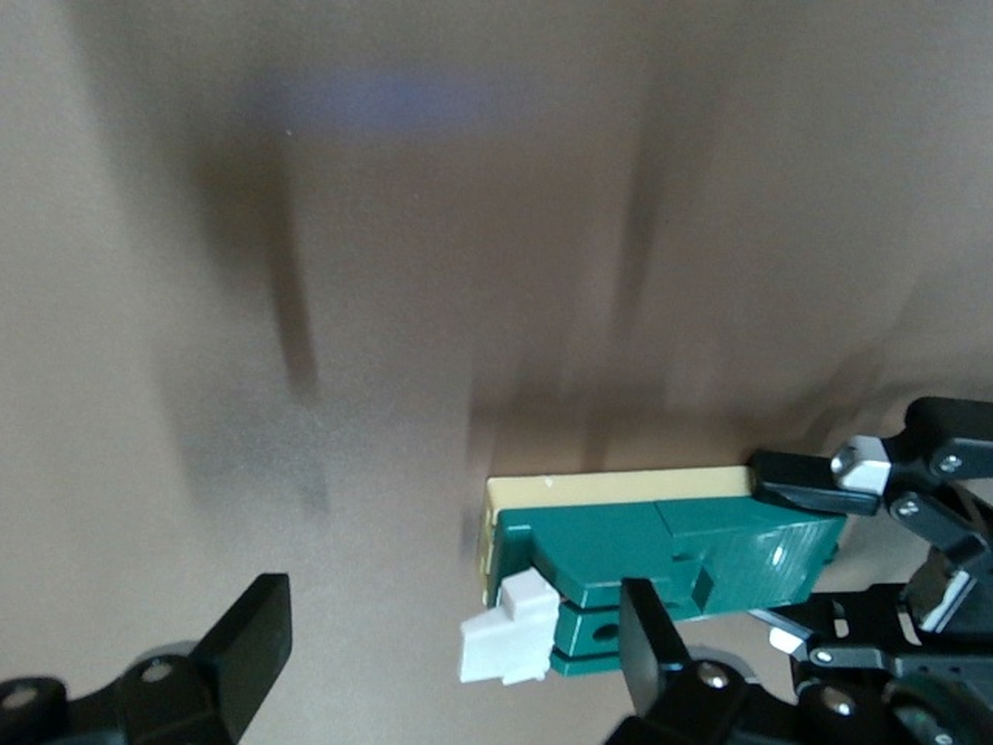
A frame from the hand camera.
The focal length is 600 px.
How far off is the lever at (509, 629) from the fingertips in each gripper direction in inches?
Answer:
right 0.5 in; down 0.4 in; back 0.0 in
